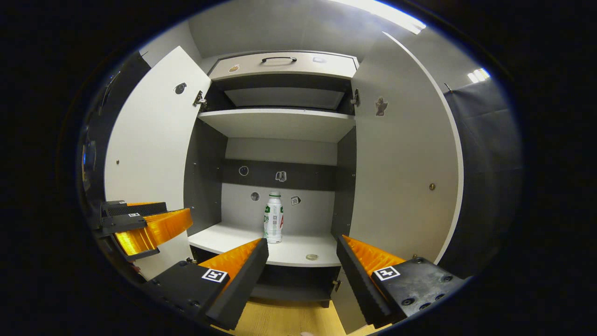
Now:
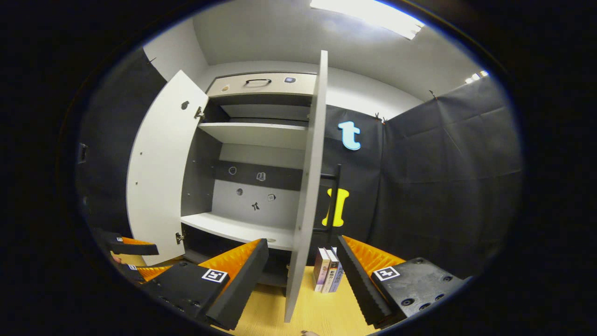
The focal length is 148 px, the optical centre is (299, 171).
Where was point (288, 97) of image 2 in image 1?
[318, 78]
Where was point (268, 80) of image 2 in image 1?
[293, 58]
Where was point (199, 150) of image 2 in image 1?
[200, 146]
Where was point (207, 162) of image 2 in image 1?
[211, 162]
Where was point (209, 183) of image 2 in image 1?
[215, 187]
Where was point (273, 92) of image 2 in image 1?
[299, 72]
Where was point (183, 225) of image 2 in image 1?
[193, 249]
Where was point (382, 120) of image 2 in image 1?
hidden
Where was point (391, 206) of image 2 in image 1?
hidden
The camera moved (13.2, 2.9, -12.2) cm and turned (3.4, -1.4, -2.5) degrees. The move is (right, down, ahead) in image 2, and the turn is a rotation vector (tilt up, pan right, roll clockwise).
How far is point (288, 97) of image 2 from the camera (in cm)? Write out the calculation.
Same point in image 1: (318, 78)
Lens distortion: too large to triangulate
Depth ≈ 52.9 cm
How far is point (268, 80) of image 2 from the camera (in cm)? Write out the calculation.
Same point in image 1: (293, 58)
Lens distortion: too large to triangulate
Depth ≈ 49.7 cm
